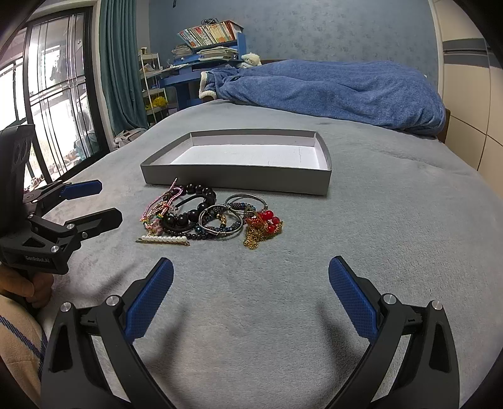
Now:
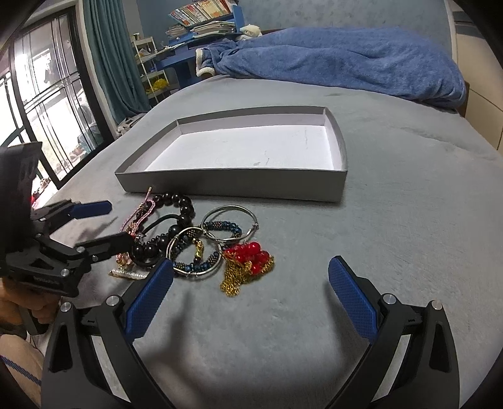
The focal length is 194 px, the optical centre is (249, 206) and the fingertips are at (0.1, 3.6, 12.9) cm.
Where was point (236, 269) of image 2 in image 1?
[255, 230]
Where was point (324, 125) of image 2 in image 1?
[314, 146]
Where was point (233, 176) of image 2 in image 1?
[247, 172]
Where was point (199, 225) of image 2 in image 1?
[223, 204]
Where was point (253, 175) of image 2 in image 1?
[263, 171]
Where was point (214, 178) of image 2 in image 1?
[232, 174]
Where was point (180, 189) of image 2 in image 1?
[201, 182]
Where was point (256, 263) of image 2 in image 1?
[271, 225]
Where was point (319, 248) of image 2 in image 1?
[313, 221]
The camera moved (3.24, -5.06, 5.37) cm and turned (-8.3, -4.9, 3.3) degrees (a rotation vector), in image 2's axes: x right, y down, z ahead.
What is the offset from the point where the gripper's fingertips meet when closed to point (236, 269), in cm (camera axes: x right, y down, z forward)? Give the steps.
In image 1: (255, 230)
Lens distortion: small
Without the rotation = (255, 230) rotated by (8.3, 4.9, -3.3) degrees = (272, 201)
Parallax in y = 201 − 269 = -68 px
Pixels from centre = 201 − 206 = -5 px
Depth = (focal length × move down − pixels from centre × move ahead) / parallax = (194 × (-5.06) − (-5) × 5.37) / (-68) = (-981.64 − (-26.85)) / (-68) = -954.79 / (-68) = 14.0 cm
Right of the camera ≈ -0.9 cm
Down from the camera ≈ 4.8 cm
From the fingertips = (right, down, depth) − fingertips = (-0.9, 4.8, 14.0) − (0.1, 3.6, 12.9) = (-1.0, 1.2, 1.1) cm
If I closed now, would that point be between the fingertips? maybe
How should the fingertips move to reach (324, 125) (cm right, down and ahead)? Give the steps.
In image 1: (314, 146)
Lens distortion: too large to triangulate
Estimated depth ≈ 28.3 cm
Right of the camera ≈ 12.5 cm
Down from the camera ≈ -13.5 cm
From the fingertips = (right, down, depth) − fingertips = (12.5, -13.5, 28.3) − (0.1, 3.6, 12.9) = (12.4, -17.1, 15.4) cm
If I closed now, would that point be between the fingertips? no
